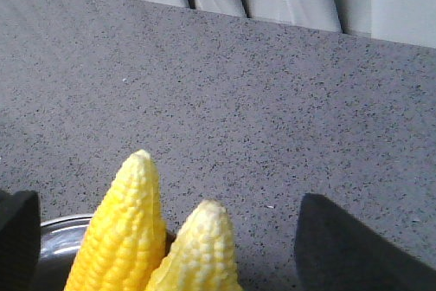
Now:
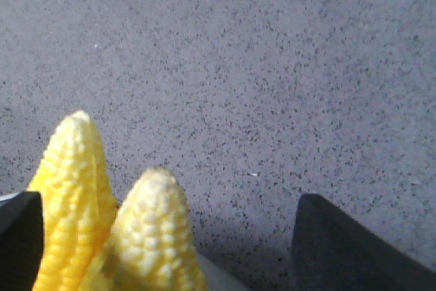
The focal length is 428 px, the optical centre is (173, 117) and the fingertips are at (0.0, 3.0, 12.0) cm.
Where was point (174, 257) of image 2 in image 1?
[223, 270]
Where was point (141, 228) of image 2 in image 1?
[199, 246]
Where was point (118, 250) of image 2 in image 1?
[180, 263]
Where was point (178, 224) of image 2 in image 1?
[227, 244]
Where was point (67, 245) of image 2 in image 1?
[129, 260]
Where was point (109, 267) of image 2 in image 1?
[171, 276]
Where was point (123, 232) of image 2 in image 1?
[183, 249]
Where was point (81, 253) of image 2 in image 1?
[139, 267]
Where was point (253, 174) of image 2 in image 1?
[269, 206]
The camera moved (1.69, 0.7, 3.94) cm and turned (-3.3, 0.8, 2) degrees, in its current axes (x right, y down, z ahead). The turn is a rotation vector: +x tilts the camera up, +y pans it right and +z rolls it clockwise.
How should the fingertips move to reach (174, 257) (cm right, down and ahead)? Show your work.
In image 1: (223, 270)
Lens distortion: small
Corrected for the turn = (223, 270) rotated by (3.3, -0.8, -2) degrees = (221, 241)
Parallax in x = 221 − 174 = 47 px
Pixels from centre = 221 − 173 = 48 px
Depth = (focal length × move right − pixels from centre × move ahead) ÷ parallax = (428 × 1.69 − 48 × 3.94) ÷ 47 = (723.32 − 189.12) ÷ 47 = 534.2 ÷ 47 = 11.4 cm
Right of the camera = (x − centre x) × depth ÷ focal length = (174 − 173) × 11.4 ÷ 428 = 0.0 cm
Down from the camera = (y − centre y) × depth ÷ focal length = (257 − 117) × 11.4 ÷ 428 = 3.7 cm
From the fingertips = (right, down, depth) − fingertips = (0.0, 3.7, 11.4) − (0.0, 3.0, 12.0) = (0.0, 0.7, -0.6) cm
Would closing now pinch that exact spot? yes
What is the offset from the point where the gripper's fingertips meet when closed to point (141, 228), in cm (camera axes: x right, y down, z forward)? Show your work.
In image 1: (199, 246)
Lens distortion: small
Corrected for the turn = (199, 246) rotated by (3.3, -0.8, -2) degrees = (197, 219)
Parallax in x = 197 − 141 = 56 px
Pixels from centre = 197 − 173 = 24 px
Depth = (focal length × move right − pixels from centre × move ahead) ÷ parallax = (428 × 1.69 − 24 × 3.94) ÷ 56 = (723.32 − 94.56) ÷ 56 = 628.76 ÷ 56 = 11.2 cm
Right of the camera = (x − centre x) × depth ÷ focal length = (141 − 173) × 11.2 ÷ 428 = -0.8 cm
Down from the camera = (y − centre y) × depth ÷ focal length = (228 − 117) × 11.2 ÷ 428 = 2.9 cm
From the fingertips = (right, down, depth) − fingertips = (-0.8, 2.9, 11.2) − (0.0, 3.0, 12.0) = (-0.8, -0.1, -0.8) cm
Would closing now pinch that exact spot? yes
